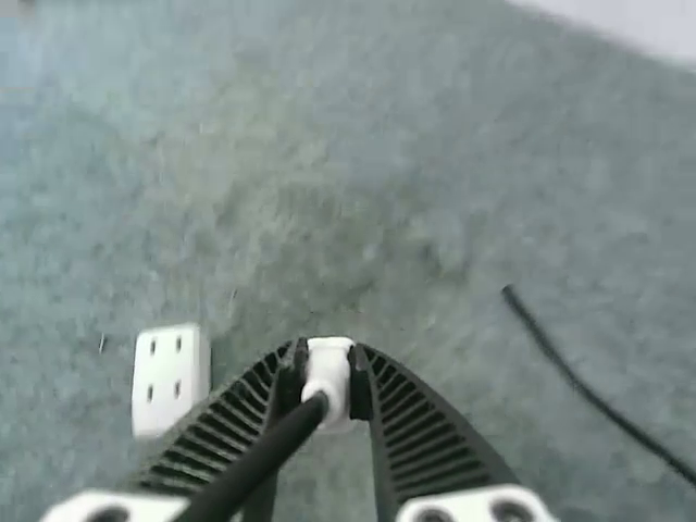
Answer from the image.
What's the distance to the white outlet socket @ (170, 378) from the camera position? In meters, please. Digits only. 0.224
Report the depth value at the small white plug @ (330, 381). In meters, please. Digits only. 0.117
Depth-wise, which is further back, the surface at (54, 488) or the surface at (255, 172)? surface at (255, 172)
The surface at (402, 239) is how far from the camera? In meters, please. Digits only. 0.289
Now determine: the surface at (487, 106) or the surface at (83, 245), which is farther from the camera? surface at (487, 106)
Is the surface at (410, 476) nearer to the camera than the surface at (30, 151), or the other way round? surface at (410, 476)
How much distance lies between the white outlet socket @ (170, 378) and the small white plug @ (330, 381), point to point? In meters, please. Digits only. 0.136
